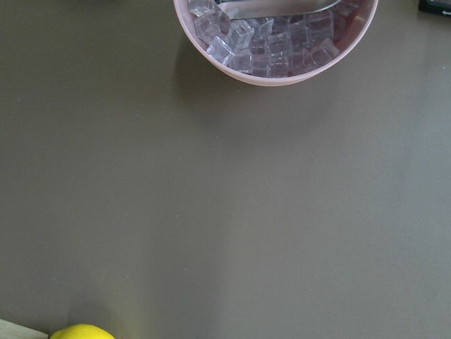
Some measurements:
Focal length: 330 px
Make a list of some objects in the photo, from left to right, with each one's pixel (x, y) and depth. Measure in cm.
- clear ice cube: [206, 27], 35.1 cm
- clear ice cube: [218, 49], 34.6 cm
- clear ice cube: [240, 33], 35.0 cm
- clear ice cube: [241, 61], 34.9 cm
- clear ice cube: [256, 46], 35.2 cm
- clear ice cube: [261, 63], 34.9 cm
- clear ice cube: [263, 27], 34.8 cm
- clear ice cube: [280, 44], 34.9 cm
- clear ice cube: [280, 66], 34.6 cm
- clear ice cube: [280, 24], 34.8 cm
- clear ice cube: [299, 31], 34.7 cm
- clear ice cube: [301, 61], 34.0 cm
- clear ice cube: [320, 25], 34.2 cm
- clear ice cube: [323, 53], 33.3 cm
- pink bowl: [363, 18], 31.7 cm

